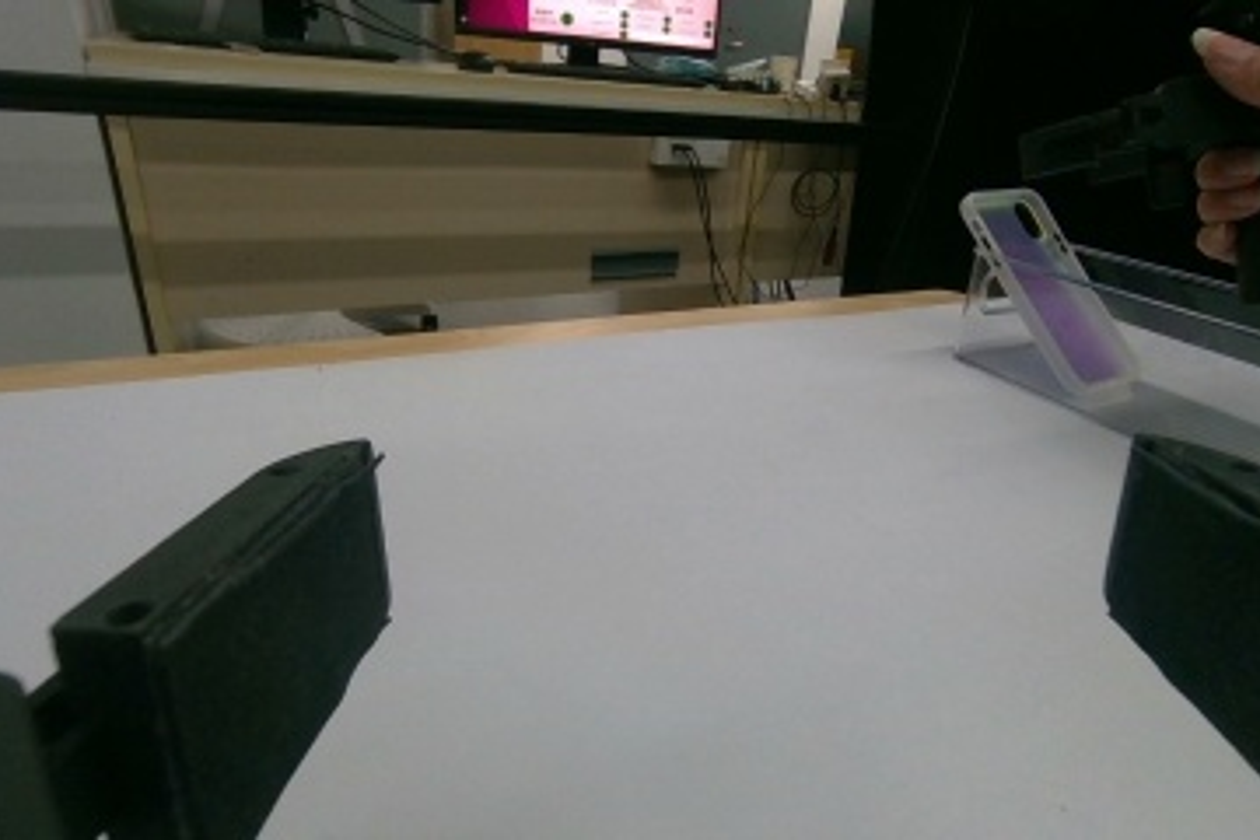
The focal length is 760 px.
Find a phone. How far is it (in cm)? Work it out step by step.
Pixel: (1023, 246)
Endpoints: (992, 193), (1112, 395)
Apparent size = √((1112 - 992)² + (395 - 193)²) = 235 px
True size ≈ 15.1 cm
Depth = focal length × true size / apparent size = 760 × 15.1 / 235 = 48.8 cm
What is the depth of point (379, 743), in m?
0.187
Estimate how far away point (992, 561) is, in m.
0.286
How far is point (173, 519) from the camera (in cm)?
26.4
